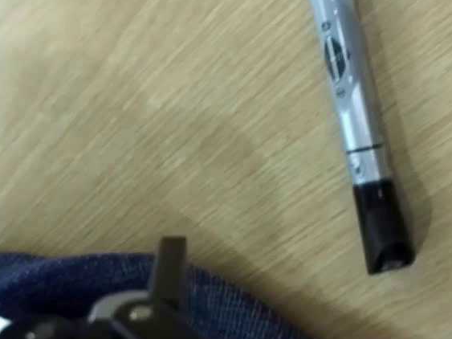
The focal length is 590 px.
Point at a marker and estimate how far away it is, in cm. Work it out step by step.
Pixel: (337, 25)
Endpoints: (335, 107), (376, 98)
Size in the image = sqrt((376 - 335)^2 + (107 - 98)^2) = 42 px
Actual size: about 1.6 cm
Distance from the camera = focal length * actual size / size in the image = 590 * 1.6 / 42 = 22.5 cm
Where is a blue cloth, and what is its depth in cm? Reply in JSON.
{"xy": [27, 284], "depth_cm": 25.2}
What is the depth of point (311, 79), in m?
0.238
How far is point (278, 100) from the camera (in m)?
0.245
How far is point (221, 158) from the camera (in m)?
0.259
